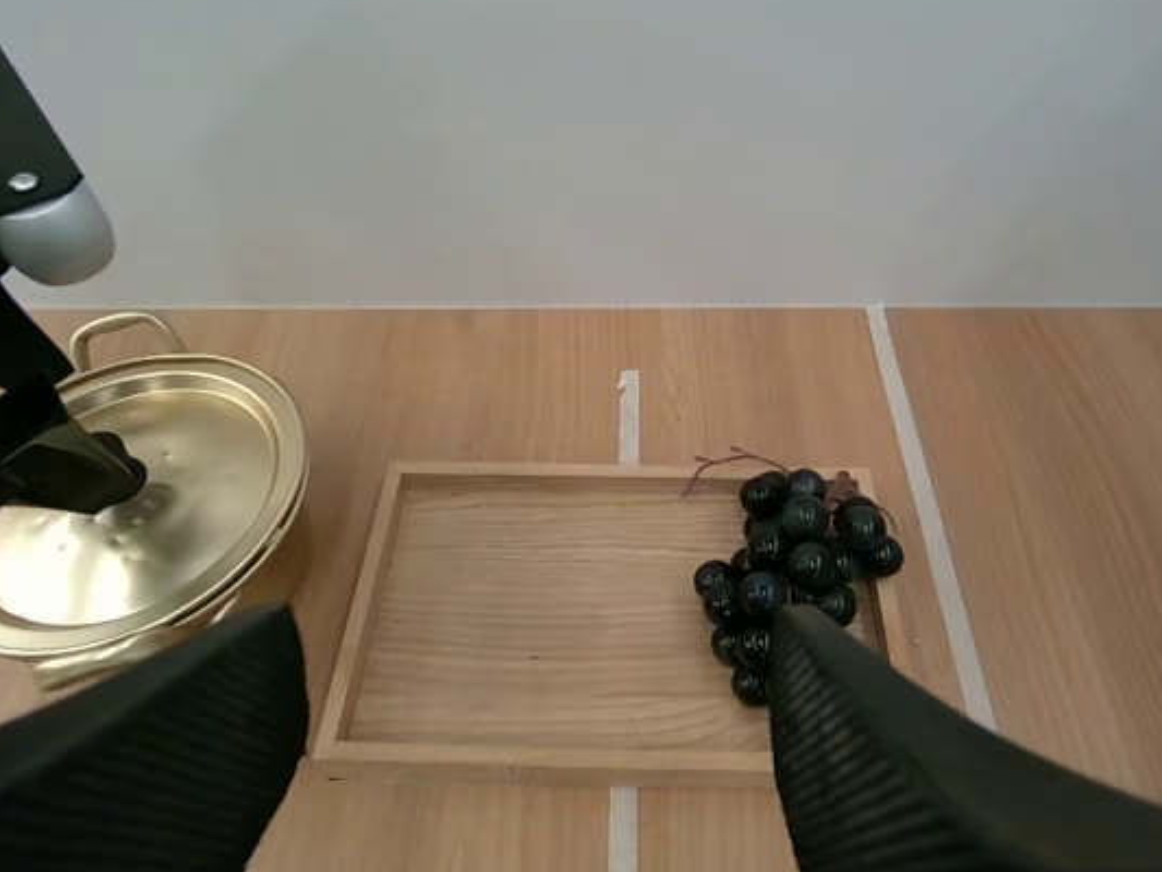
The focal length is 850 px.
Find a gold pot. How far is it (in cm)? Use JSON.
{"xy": [75, 594], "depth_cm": 36.1}
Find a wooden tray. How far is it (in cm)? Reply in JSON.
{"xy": [526, 642], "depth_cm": 41.1}
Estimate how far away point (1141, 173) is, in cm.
49.1
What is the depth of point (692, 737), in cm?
37.9
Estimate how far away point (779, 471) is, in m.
0.44
